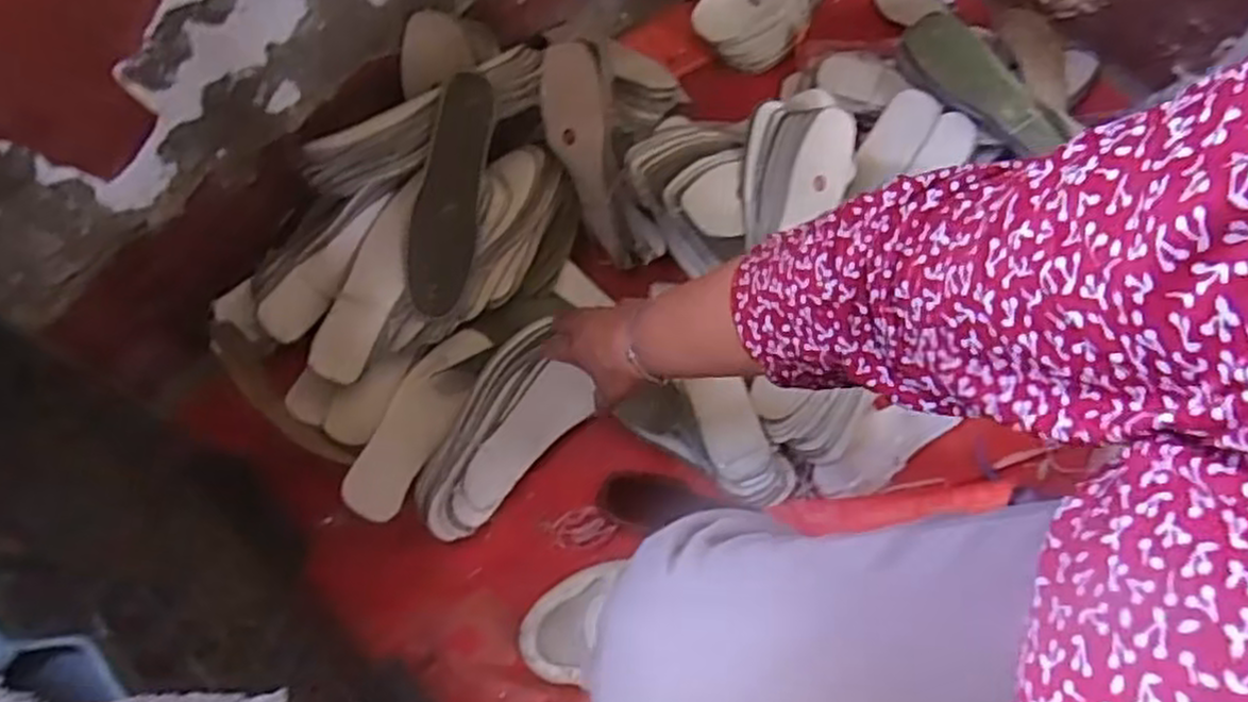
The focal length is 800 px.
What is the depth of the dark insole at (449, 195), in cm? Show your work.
Opposite edges: (466, 72), (430, 317)
True size ≈ 22.8 cm
Size in pixels = √((466 - 430)² + (317 - 72)²) = 248 px
Depth = focal length · true size / size in pixels = 800 · 22.8 / 248 = 73.5 cm
